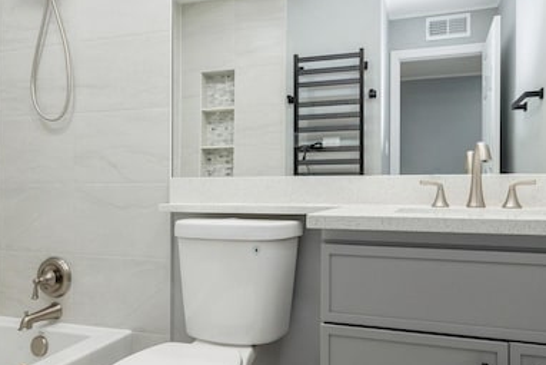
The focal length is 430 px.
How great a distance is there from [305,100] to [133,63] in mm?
718

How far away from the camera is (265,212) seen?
1531 millimetres

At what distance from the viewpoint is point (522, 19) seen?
1.36 m

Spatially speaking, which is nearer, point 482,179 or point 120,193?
point 482,179

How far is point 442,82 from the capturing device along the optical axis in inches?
56.6

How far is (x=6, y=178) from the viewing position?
6.51 ft

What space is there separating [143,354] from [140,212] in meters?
0.61

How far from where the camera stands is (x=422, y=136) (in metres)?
1.45

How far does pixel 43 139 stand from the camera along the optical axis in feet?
6.29

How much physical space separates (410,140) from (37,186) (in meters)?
1.56

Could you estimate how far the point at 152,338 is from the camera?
177 centimetres

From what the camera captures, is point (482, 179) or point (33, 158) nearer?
point (482, 179)

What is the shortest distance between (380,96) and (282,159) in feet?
1.40

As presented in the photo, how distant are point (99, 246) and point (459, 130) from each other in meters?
1.47

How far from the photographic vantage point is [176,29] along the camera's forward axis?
1733 mm

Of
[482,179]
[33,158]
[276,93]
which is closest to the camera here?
[482,179]

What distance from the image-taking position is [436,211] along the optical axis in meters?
1.22

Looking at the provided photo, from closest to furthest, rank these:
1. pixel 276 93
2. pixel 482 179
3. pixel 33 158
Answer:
pixel 482 179 < pixel 276 93 < pixel 33 158

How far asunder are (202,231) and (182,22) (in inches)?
33.6

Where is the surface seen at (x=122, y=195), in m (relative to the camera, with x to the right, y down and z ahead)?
(-0.60, 0.05, 1.80)

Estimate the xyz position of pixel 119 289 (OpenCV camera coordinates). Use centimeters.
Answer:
(-62, 43, 180)

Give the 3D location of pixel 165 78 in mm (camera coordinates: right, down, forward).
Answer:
(-420, -412, 1726)

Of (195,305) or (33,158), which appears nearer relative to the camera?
(195,305)
